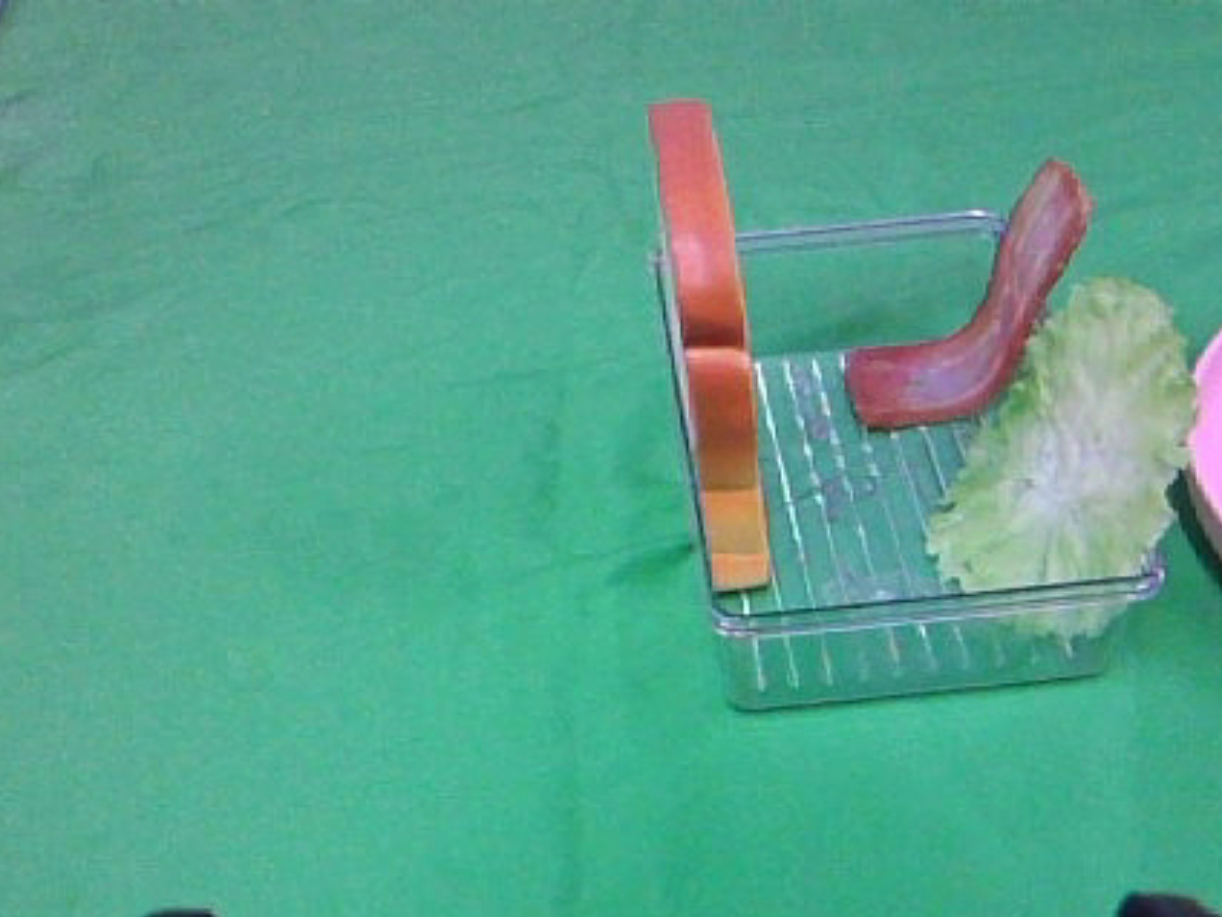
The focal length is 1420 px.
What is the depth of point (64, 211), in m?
0.64
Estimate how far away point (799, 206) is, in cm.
62.4
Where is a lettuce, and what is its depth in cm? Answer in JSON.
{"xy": [1079, 454], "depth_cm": 45.9}
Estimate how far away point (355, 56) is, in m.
0.72
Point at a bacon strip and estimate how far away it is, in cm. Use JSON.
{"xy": [926, 382], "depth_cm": 54.0}
